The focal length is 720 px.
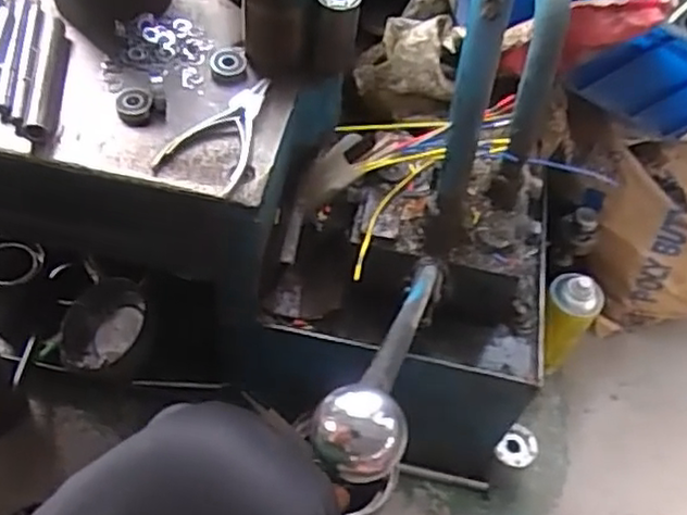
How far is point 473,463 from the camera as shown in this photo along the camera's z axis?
850 mm

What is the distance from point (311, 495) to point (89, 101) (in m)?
0.403

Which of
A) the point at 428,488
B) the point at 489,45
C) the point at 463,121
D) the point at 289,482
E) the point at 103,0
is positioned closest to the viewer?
the point at 289,482

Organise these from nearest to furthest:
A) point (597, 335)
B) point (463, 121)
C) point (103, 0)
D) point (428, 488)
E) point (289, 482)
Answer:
point (289, 482)
point (463, 121)
point (103, 0)
point (428, 488)
point (597, 335)

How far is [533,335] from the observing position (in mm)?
731

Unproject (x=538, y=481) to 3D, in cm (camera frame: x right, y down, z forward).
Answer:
(24.0, 27.6, 90.1)

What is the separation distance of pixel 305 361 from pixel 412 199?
0.651 ft

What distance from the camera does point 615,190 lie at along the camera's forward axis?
37.01 inches

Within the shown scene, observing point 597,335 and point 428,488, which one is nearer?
point 428,488

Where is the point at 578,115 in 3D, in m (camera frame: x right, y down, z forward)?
(0.312, -0.189, 0.975)

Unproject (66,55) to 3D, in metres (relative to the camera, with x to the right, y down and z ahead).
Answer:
(-0.254, -0.185, 0.650)

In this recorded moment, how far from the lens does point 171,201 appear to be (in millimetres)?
584

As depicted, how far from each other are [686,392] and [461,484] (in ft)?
1.169

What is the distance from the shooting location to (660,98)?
892 millimetres

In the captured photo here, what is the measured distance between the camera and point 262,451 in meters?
0.402

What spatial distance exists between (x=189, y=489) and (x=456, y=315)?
1.332 feet

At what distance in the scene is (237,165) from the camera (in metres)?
0.586

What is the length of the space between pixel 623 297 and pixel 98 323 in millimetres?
707

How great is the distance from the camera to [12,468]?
2.772ft

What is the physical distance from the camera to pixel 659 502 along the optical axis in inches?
35.56

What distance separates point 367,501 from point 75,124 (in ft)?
1.483

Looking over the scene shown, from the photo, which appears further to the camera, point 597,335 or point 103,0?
point 597,335

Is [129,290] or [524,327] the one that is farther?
[129,290]
